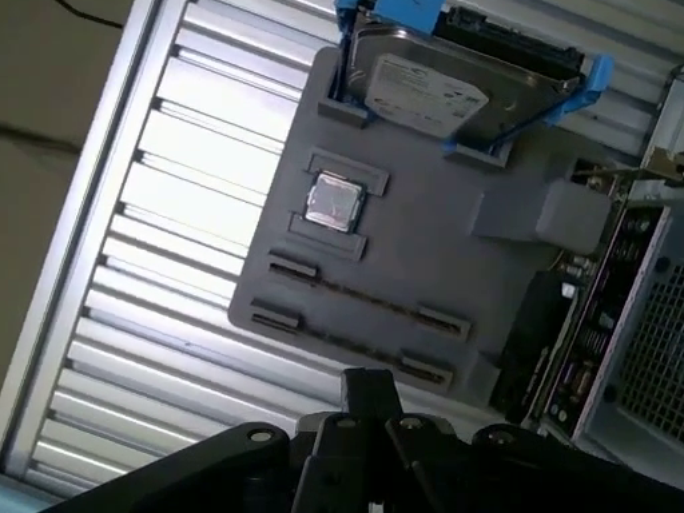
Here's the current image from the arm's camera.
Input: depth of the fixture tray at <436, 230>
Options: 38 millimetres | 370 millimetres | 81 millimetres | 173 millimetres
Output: 370 millimetres
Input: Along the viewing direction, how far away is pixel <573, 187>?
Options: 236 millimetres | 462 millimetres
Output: 236 millimetres
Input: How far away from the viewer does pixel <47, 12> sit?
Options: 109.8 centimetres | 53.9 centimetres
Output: 109.8 centimetres
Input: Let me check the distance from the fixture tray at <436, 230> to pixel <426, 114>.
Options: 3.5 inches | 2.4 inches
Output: 3.5 inches
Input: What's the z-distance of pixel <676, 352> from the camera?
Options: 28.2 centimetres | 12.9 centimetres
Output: 28.2 centimetres
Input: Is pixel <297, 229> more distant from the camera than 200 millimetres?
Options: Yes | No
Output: Yes
